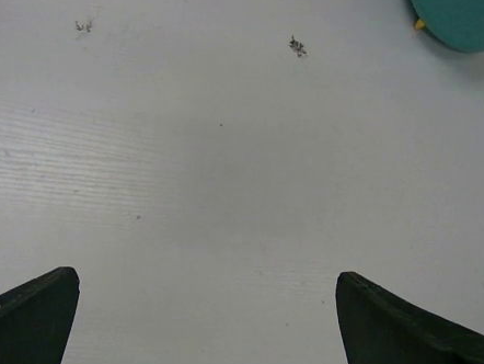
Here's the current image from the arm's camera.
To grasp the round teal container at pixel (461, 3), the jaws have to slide right.
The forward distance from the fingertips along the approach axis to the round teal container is 352 mm.
